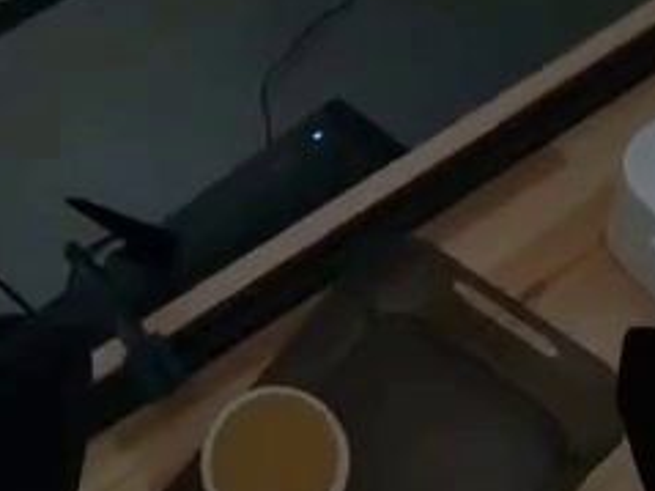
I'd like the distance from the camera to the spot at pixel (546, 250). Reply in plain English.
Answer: The estimated depth of the spot at pixel (546, 250) from the camera is 49.2 cm.
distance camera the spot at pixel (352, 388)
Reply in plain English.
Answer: The camera sees the spot at pixel (352, 388) at a depth of 47.1 cm.
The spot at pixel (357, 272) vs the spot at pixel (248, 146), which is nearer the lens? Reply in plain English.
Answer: Comparing the spot at pixel (357, 272) and the spot at pixel (248, 146), the smaller distance from the camera belongs to the spot at pixel (357, 272).
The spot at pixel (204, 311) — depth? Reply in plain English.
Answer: The camera is separated from the spot at pixel (204, 311) by 48.0 cm.
